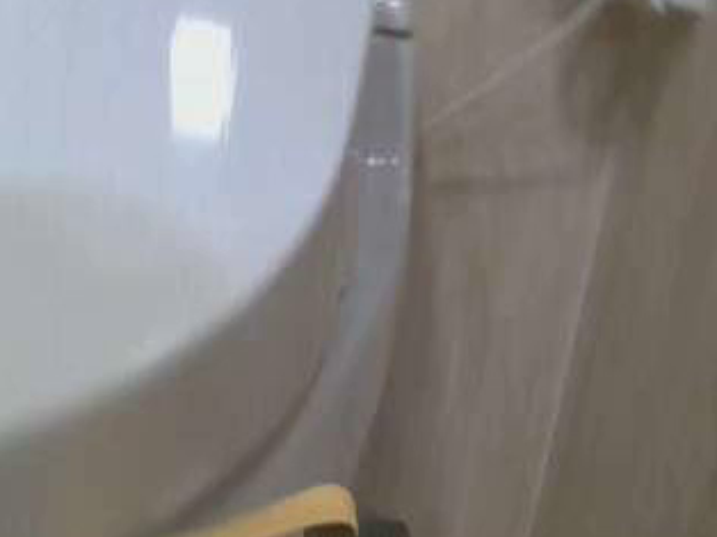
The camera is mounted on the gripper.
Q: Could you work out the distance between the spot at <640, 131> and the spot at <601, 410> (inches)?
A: 9.1 in
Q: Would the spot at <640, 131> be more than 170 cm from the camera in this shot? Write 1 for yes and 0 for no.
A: 0
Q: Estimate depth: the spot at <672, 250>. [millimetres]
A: 768 mm
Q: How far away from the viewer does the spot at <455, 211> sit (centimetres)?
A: 82.8 cm
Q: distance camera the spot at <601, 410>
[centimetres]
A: 83.2 cm
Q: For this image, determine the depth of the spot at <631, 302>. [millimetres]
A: 791 mm
